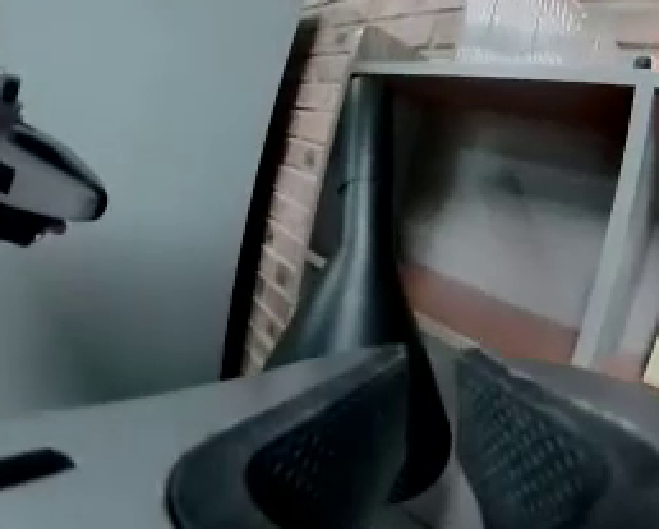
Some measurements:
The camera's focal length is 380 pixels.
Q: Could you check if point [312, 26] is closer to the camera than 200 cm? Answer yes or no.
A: yes
